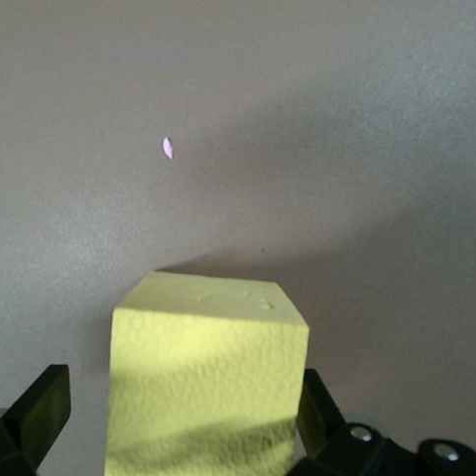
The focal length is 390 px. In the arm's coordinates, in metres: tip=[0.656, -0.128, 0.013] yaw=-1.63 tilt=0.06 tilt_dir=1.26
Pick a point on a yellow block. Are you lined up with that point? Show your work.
Yellow block: pixel (207, 361)
Spot straight below the gripper: (183, 387)
Gap right in the picture ≈ 0.013 m
Gap up in the picture ≈ 0.029 m
Picture right, in the arm's axes = (cos(yaw), sin(yaw)) = (cos(-1.63), sin(-1.63)) = (-0.059, -0.998)
Picture up, in the arm's axes = (-sin(yaw), cos(yaw)) = (0.998, -0.059)
Move = gap right · picture right + gap up · picture up = 0.013 · (-0.059, -0.998) + 0.029 · (0.998, -0.059) = (0.028, -0.015) m
New position = tip + move = (0.656, -0.128) + (0.028, -0.015) = (0.684, -0.143) m
Distance to move = √(0.028² + (-0.015)²) = 0.032 m
Lined up (within 0.02 m)? 0.032 ≥ 0.02, so no
